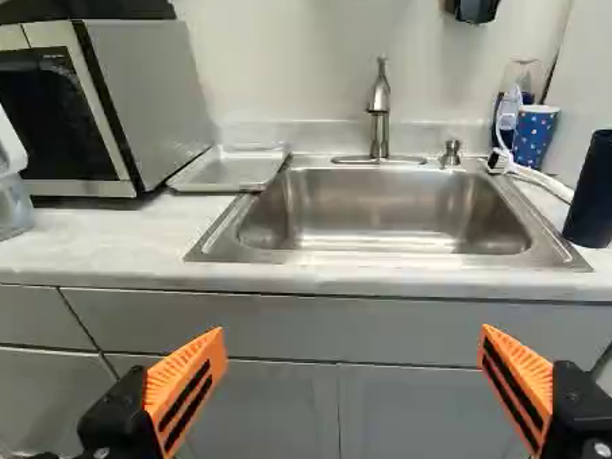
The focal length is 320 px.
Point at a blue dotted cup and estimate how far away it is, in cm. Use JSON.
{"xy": [535, 123], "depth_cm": 74.0}
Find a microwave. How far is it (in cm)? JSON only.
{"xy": [100, 96], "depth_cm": 54.4}
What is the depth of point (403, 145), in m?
0.941
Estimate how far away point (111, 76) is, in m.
0.552
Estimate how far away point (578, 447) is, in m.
0.107
